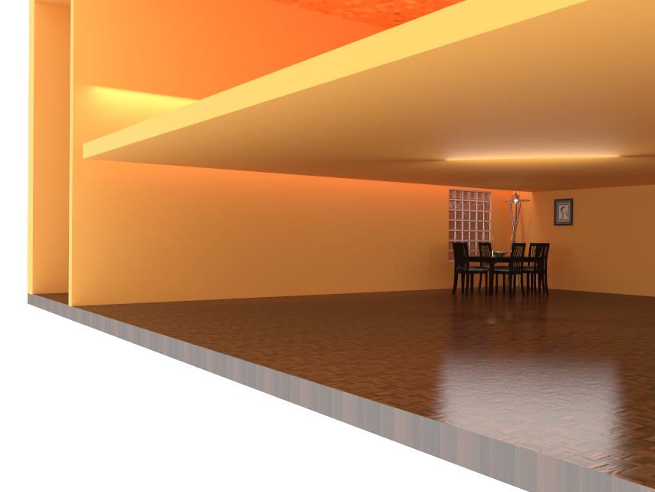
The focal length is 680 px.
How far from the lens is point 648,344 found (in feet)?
18.4

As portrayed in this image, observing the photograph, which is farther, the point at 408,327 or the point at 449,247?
the point at 449,247

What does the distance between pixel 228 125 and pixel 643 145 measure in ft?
12.4

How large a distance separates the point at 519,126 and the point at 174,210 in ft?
16.2

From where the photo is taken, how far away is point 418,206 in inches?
445

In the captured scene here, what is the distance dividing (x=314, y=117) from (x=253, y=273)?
4.82m

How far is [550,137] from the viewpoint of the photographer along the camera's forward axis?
5819mm

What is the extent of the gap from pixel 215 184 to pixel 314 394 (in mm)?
5644

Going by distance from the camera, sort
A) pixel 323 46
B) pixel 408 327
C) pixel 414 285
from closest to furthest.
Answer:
pixel 408 327 → pixel 323 46 → pixel 414 285

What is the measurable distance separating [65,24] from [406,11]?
502 centimetres

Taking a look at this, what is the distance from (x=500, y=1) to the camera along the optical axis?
2.84m

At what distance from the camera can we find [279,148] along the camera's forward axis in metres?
6.67

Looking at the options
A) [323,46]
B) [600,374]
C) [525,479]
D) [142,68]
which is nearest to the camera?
[525,479]

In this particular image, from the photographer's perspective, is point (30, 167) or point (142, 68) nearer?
point (142, 68)

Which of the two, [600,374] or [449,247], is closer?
[600,374]

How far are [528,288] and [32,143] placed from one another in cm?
791

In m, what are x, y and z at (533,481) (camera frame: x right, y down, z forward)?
(0.81, 0.93, 2.71)

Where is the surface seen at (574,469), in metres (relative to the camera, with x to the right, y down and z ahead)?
(0.92, 0.83, 2.56)

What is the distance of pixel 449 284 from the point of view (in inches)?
463

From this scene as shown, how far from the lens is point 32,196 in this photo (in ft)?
31.7

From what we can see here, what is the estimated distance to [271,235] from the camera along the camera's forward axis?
31.7ft

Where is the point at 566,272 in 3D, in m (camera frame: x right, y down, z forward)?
(4.10, 0.45, 11.78)

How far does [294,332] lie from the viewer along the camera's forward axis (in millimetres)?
5999
